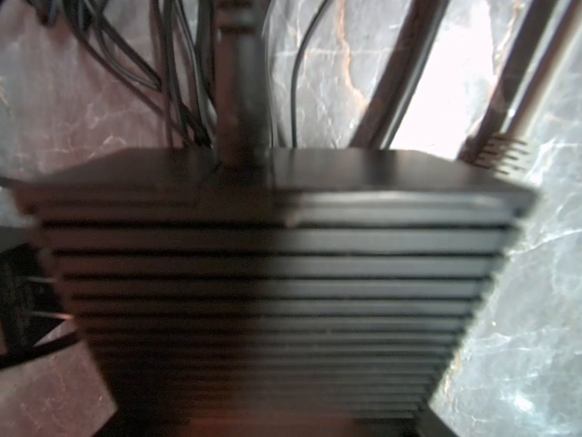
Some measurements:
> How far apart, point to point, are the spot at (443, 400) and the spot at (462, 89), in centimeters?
11.2cm
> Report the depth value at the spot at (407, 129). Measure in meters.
0.082m
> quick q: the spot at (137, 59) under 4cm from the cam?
no
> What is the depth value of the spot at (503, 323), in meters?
0.100m
